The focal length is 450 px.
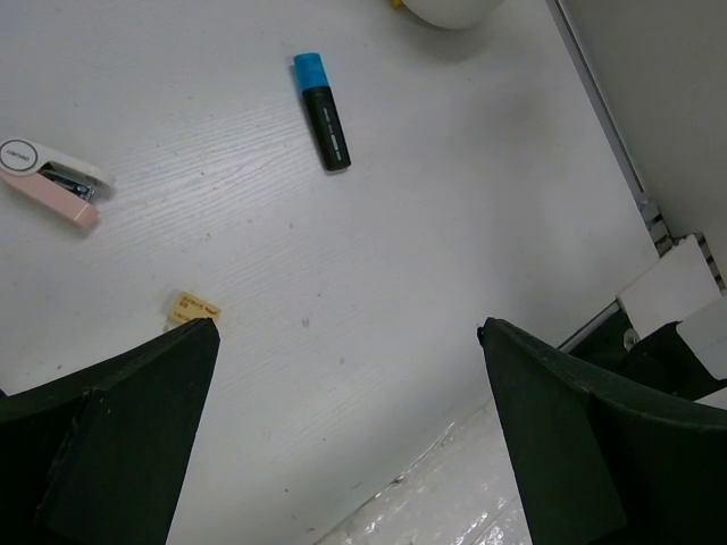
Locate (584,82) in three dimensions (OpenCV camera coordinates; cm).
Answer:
(28.8, -26.0, 58.2)

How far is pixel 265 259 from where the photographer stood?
1.208 feet

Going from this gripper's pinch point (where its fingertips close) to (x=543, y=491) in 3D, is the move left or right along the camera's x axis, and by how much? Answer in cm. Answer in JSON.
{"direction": "right", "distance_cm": 4.7}

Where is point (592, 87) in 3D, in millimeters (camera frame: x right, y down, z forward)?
(302, -255, 588)

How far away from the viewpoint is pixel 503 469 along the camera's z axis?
0.434m

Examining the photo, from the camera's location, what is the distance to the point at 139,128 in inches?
13.42

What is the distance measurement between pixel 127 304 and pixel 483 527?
0.370m

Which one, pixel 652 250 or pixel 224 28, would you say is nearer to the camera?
pixel 224 28

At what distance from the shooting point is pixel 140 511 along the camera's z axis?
10.0 cm

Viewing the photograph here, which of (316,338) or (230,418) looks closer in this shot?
(230,418)

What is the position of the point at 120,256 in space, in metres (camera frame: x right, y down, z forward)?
(-0.180, -0.017, 0.324)

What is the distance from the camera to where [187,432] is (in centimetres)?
12.7

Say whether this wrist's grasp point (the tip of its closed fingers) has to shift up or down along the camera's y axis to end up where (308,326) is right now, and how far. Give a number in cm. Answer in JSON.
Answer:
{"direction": "down", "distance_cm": 2.4}

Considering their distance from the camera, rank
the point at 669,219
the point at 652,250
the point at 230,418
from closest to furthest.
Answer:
the point at 230,418 < the point at 652,250 < the point at 669,219

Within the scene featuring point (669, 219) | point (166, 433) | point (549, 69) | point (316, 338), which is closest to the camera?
point (166, 433)

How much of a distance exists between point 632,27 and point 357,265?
495 mm

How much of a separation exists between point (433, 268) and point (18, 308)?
33.1 cm

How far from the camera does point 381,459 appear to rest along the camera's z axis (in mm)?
387

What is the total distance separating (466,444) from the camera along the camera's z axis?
42.1 cm

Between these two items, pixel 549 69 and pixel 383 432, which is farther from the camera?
pixel 549 69

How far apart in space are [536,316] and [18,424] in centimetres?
47.9

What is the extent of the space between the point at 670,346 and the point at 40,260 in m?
0.490

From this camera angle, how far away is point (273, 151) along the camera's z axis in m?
0.383

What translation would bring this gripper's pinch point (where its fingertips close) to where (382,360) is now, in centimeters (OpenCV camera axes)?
(2.0, 5.7, 25.0)

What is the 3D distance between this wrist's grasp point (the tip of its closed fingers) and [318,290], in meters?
0.237

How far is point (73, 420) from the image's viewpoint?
0.078 metres

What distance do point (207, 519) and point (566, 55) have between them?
0.640 m
